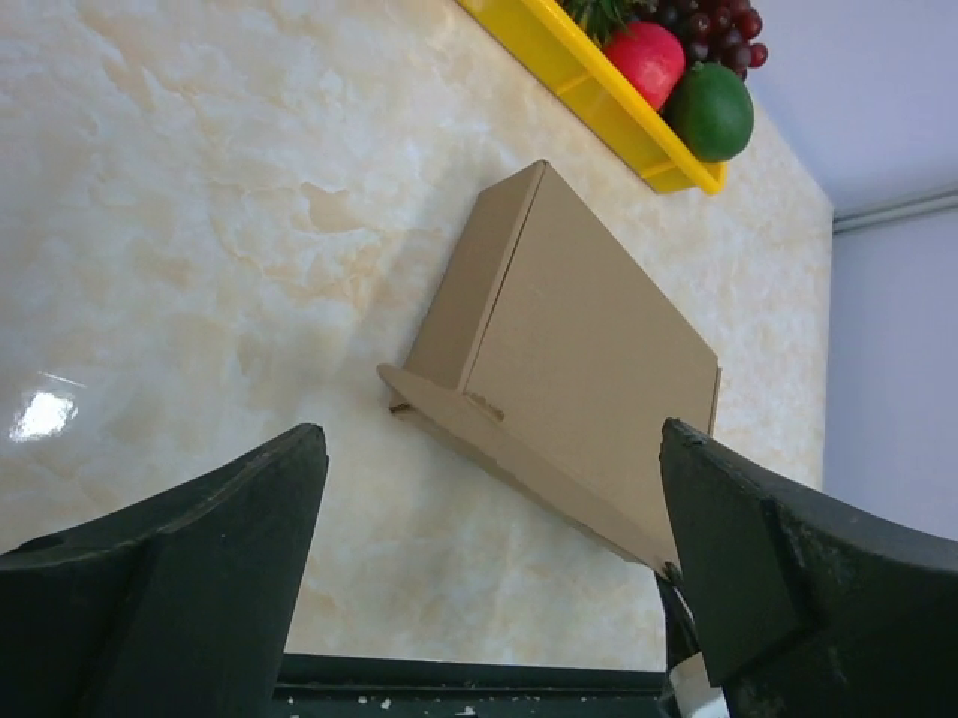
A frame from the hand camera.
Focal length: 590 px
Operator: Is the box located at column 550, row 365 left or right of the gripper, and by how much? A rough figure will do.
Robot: 36 mm right
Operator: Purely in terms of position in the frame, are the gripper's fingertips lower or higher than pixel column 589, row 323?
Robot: lower
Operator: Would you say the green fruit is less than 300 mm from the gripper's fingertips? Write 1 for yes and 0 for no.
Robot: 0
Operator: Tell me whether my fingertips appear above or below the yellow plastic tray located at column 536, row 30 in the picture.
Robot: below
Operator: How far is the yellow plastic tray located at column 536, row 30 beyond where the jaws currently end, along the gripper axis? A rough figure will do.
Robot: ~378 mm
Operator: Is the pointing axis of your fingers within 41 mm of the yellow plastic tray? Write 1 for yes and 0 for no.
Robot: 0
